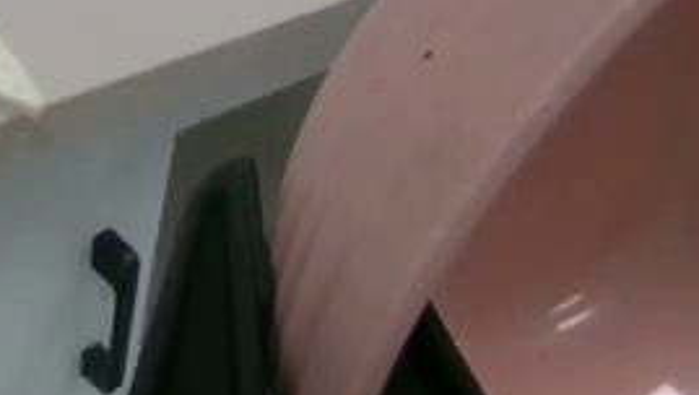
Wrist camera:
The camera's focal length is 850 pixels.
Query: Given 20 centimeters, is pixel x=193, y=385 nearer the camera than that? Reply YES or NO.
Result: YES
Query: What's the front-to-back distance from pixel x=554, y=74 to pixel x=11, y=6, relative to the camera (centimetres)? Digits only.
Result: 25.7
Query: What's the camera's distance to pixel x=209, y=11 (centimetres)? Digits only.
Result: 36.5
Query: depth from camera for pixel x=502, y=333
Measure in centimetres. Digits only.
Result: 15.9
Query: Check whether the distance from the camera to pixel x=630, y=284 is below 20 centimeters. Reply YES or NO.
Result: YES
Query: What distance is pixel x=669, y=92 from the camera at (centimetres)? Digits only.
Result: 14.9
